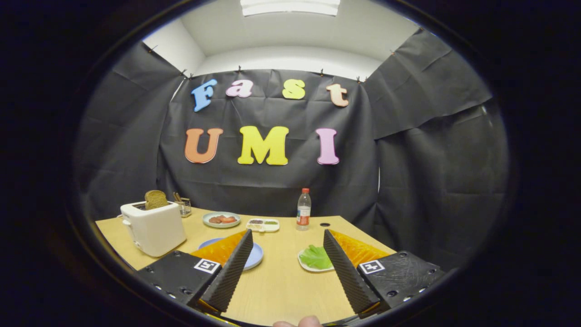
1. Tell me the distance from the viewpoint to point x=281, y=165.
Around 103.3 centimeters.
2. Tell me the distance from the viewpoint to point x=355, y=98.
Around 112.5 centimeters.
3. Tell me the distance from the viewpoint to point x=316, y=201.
Around 103.5 centimeters.
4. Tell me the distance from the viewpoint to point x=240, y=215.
Around 81.3 centimeters.
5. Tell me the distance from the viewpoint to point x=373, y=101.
Around 105.5 centimeters.
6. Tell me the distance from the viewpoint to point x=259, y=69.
Around 106.6 centimeters.
